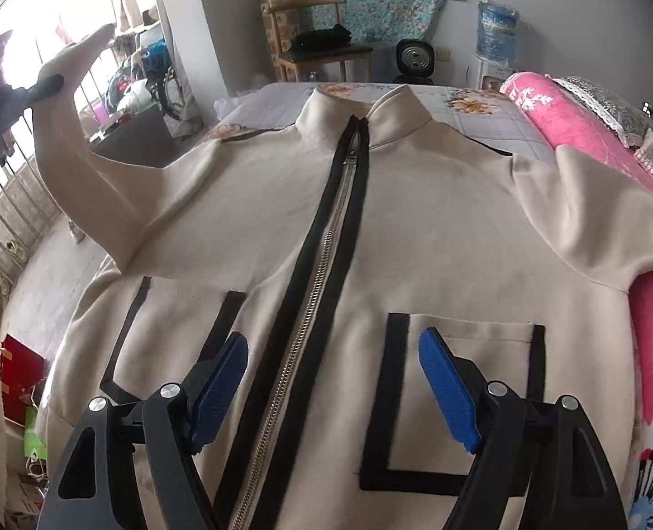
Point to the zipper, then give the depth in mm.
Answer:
(330, 255), 223 mm

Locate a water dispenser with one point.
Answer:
(495, 38)

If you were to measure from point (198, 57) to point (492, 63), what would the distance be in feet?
5.683

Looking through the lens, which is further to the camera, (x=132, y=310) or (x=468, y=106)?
(x=468, y=106)

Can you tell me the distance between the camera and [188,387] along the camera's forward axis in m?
0.073

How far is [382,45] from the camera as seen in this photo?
4.393ft

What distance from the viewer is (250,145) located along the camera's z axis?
35.7cm

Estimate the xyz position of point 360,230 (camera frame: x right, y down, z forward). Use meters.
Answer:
(0.029, -0.030, 0.237)

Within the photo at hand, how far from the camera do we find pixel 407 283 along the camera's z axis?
196 mm

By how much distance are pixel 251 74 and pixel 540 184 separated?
184.6 cm

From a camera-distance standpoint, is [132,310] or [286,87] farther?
[286,87]

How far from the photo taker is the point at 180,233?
0.260 meters

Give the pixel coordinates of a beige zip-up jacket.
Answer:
(434, 237)

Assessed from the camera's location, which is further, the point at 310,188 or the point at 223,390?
the point at 310,188

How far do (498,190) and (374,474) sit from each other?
0.943 feet

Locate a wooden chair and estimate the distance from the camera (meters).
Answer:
[336,53], 1.013 meters

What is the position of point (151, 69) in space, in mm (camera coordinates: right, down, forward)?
(-1172, -1298, 1236)

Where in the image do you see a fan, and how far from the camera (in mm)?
(414, 58), 1275 mm

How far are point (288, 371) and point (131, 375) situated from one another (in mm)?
136

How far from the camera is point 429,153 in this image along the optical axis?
0.965 feet

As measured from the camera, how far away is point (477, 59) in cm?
116.8

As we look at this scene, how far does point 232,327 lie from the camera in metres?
0.194

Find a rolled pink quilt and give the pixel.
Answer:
(597,133)
